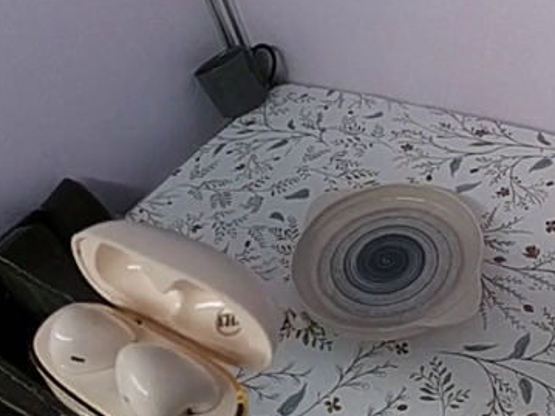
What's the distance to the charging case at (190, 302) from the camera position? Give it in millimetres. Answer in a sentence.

Measured from the camera, the charging case at (190, 302) is 100 millimetres away.

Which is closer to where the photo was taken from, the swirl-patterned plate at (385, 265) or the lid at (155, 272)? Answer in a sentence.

Between the lid at (155, 272) and the swirl-patterned plate at (385, 265), the nearer to the camera turns out to be the lid.

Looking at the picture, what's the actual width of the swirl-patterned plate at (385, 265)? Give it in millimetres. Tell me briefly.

Width-wise, the swirl-patterned plate at (385, 265) comes in at 179 millimetres.

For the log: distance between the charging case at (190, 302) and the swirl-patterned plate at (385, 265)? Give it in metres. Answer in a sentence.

The Euclidean distance from the charging case at (190, 302) to the swirl-patterned plate at (385, 265) measures 0.406 metres.

